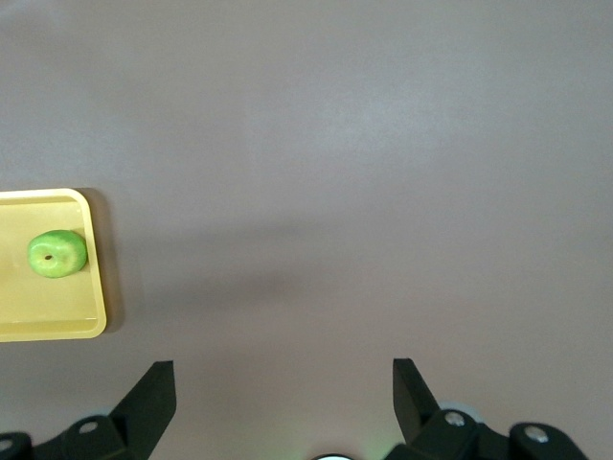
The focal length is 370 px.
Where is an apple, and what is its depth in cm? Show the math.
Position in the image: (58, 251)
Opposite edges: (57, 230), (57, 277)
Size in pixels = 277 - 230 = 47 px
Real size ≈ 7.6 cm
Distance from the camera = focal length × real size / size in pixels = 370 × 7.6 / 47 = 59.8 cm
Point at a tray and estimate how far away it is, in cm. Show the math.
Position in the image: (41, 309)
Opposite edges: (47, 190), (53, 338)
Size in pixels = √((53 - 47)² + (338 - 190)²) = 148 px
Real size ≈ 26.4 cm
Distance from the camera = focal length × real size / size in pixels = 370 × 26.4 / 148 = 66.0 cm
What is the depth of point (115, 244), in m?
0.653
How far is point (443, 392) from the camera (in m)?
0.681
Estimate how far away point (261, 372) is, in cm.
68.7
